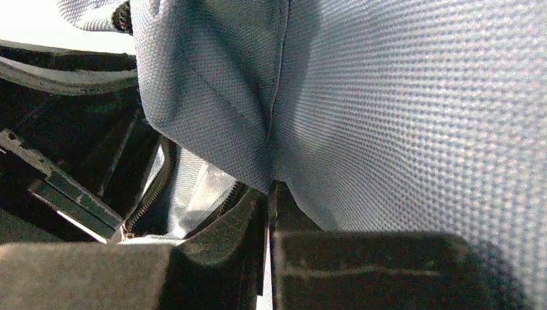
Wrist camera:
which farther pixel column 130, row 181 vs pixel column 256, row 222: pixel column 130, row 181
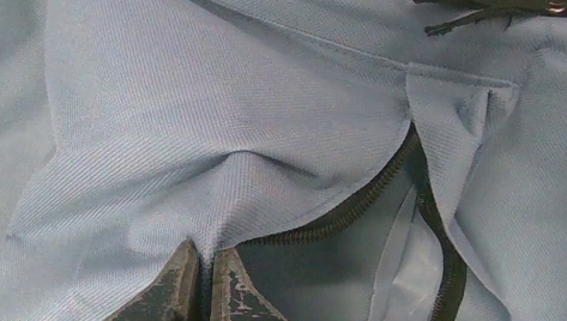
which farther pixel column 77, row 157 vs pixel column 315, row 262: pixel column 315, row 262
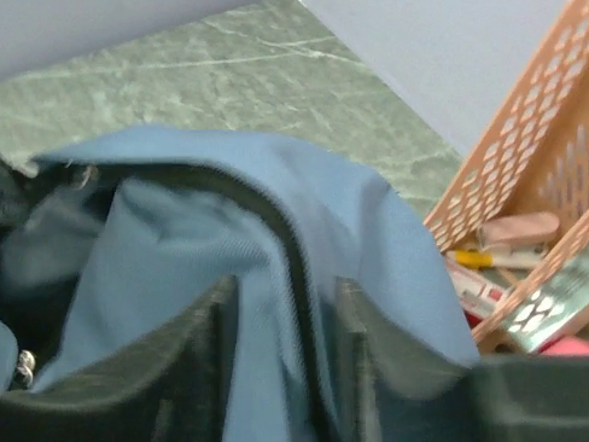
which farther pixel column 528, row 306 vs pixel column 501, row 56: pixel column 501, row 56
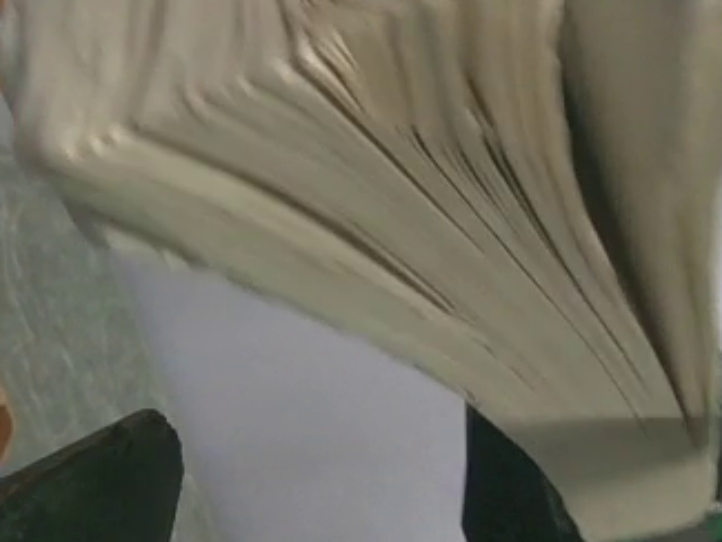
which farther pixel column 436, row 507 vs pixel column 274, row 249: pixel column 436, row 507
